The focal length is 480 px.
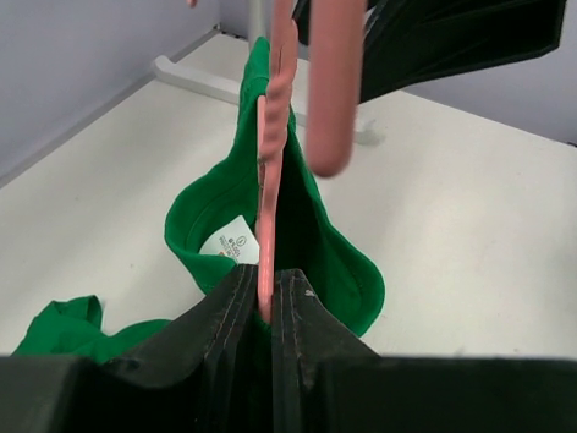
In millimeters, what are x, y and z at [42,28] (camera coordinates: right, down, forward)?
(-305, -232, 586)

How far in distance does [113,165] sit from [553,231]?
55.5 centimetres

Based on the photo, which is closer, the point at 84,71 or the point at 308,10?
the point at 308,10

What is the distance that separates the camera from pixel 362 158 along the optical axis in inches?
25.67

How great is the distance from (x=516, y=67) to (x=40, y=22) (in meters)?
0.65

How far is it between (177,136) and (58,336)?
13.02 inches

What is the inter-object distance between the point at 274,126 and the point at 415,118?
63.0 centimetres

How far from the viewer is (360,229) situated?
0.56 metres

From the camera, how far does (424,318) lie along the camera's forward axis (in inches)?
19.09

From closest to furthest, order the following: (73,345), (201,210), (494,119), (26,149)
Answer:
1. (201,210)
2. (73,345)
3. (26,149)
4. (494,119)

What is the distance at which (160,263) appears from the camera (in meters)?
0.52

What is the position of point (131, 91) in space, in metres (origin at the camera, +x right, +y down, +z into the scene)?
(-0.243, -0.194, 0.738)

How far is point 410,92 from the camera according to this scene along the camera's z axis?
80.3 cm

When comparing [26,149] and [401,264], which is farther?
[26,149]

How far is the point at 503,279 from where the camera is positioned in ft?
1.72

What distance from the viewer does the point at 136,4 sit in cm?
70.5

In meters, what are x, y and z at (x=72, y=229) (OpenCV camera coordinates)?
(-0.248, 0.015, 0.544)

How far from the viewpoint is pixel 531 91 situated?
0.72m

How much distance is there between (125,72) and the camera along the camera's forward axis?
0.73 meters

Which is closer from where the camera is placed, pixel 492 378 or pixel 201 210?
pixel 492 378

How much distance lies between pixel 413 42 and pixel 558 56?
0.62 meters

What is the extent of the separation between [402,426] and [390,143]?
671 millimetres

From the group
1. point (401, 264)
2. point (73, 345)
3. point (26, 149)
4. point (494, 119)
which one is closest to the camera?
point (73, 345)
